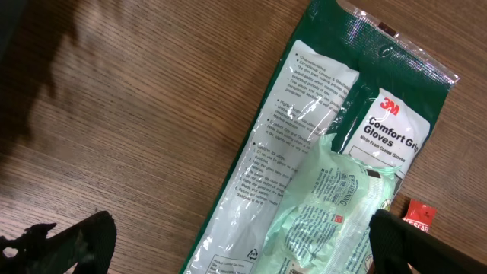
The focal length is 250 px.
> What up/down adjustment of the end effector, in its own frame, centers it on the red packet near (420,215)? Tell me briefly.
Move the gripper 7.4 centimeters down.
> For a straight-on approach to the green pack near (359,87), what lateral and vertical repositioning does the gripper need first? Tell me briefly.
Shift it 8.3 centimeters right and 2.7 centimeters up.
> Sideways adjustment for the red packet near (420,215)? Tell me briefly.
My estimate is 14.5 centimeters right.
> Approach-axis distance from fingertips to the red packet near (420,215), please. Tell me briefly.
Roughly 8.1 centimeters.
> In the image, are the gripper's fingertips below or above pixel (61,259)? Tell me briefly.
In the image, the gripper's fingertips are above pixel (61,259).
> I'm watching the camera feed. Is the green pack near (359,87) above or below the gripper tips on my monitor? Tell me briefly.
In the image, the green pack near (359,87) is above the gripper tips.
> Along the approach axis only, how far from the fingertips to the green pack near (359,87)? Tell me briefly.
10.3 centimeters ahead.
